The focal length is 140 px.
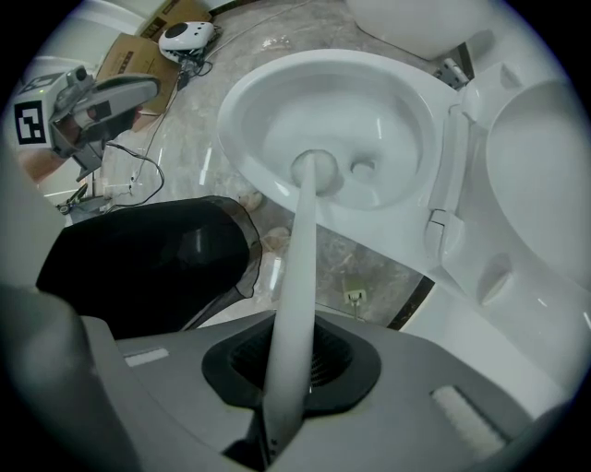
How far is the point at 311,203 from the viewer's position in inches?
5.77

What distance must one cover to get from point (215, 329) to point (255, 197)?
24.20 inches

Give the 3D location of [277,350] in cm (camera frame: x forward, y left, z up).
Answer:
(6.6, 1.0, -6.2)

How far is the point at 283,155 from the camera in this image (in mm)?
333

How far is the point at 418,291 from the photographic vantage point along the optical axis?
0.545 m

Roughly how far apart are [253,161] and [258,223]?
466 millimetres

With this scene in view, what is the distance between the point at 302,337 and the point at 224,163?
0.848 m

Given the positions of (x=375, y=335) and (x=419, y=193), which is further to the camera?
(x=419, y=193)

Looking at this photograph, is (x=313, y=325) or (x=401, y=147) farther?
(x=401, y=147)

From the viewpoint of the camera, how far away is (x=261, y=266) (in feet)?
2.381

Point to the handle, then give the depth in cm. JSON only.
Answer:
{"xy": [294, 296], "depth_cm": 8.8}

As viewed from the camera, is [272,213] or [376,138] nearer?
[376,138]

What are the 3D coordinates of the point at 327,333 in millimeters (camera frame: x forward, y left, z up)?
(66, -18, -51)

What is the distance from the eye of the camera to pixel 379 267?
60.5cm

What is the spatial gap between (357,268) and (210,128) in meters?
1.137

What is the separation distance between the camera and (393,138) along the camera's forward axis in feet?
0.878

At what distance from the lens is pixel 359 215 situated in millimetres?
213

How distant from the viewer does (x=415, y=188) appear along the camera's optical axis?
189mm

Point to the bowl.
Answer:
[396, 93]
